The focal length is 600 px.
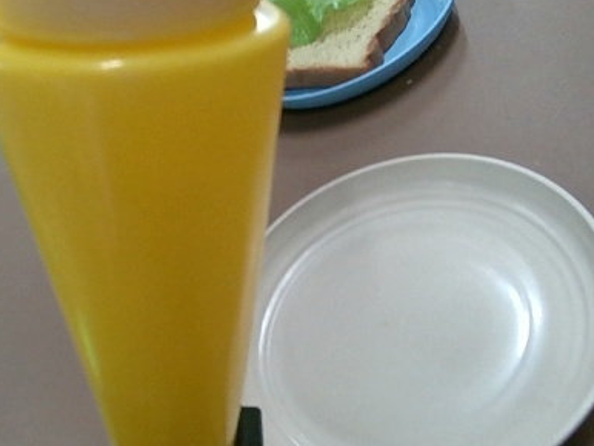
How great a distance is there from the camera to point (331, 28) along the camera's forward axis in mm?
498

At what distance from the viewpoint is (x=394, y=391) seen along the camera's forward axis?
28.9 cm

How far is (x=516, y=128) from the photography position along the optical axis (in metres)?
0.379

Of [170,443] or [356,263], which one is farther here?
[356,263]

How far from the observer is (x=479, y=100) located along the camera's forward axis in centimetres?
40.8

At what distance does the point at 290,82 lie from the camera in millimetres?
489

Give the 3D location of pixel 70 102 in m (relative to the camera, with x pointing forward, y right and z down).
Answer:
(0.063, -0.025, -0.013)

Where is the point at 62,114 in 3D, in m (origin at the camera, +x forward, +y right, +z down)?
(0.064, -0.026, -0.012)

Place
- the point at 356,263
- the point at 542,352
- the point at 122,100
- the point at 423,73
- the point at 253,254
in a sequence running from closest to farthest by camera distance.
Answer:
the point at 122,100 → the point at 253,254 → the point at 542,352 → the point at 356,263 → the point at 423,73

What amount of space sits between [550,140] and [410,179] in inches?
3.32

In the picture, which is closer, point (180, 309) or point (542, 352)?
point (180, 309)

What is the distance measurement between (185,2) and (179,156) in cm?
1.7

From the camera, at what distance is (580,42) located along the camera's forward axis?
1.334 ft

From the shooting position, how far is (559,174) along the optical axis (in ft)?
1.127

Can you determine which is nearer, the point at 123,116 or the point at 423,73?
the point at 123,116

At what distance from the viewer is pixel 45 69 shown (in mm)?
62

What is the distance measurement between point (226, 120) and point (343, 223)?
295 mm

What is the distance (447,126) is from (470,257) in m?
0.118

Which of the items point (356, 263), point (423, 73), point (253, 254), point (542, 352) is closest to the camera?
point (253, 254)

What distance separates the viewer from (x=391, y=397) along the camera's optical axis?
28.8 cm

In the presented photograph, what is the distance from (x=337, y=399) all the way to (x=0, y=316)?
0.314 meters

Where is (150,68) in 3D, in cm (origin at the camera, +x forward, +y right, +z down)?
(6.4, -1.6, -1.7)

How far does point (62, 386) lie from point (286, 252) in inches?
7.11
